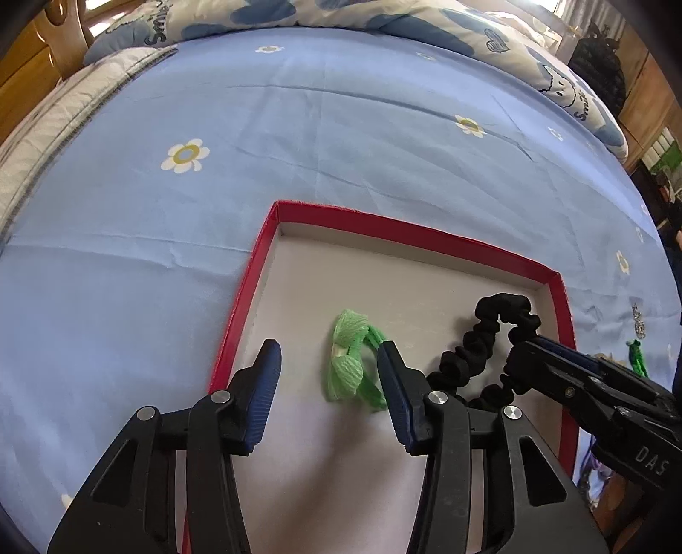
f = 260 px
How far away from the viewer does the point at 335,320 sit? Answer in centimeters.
14.1 centimeters
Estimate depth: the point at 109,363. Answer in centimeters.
11.2 centimeters
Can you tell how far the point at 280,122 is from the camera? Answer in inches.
8.4 inches
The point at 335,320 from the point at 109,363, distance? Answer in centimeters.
14.2 centimeters
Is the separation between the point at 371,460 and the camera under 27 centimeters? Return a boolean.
true
